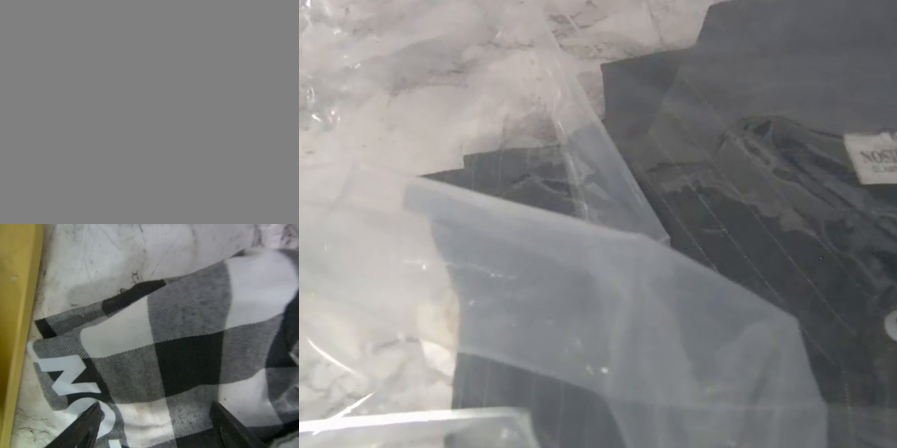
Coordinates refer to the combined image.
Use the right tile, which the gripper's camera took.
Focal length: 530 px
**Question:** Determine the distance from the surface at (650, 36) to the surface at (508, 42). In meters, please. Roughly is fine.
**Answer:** About 0.08 meters, straight-line.

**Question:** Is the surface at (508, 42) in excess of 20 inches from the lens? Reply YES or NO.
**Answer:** NO

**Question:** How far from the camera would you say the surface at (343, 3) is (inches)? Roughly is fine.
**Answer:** The camera is 13 inches from the surface at (343, 3).

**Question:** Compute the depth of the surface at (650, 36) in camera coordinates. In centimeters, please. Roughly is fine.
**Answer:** 28 centimeters.

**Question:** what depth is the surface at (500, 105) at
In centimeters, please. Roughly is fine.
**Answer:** 28 centimeters, roughly.

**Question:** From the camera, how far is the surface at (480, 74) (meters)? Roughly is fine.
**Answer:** 0.29 meters, roughly.

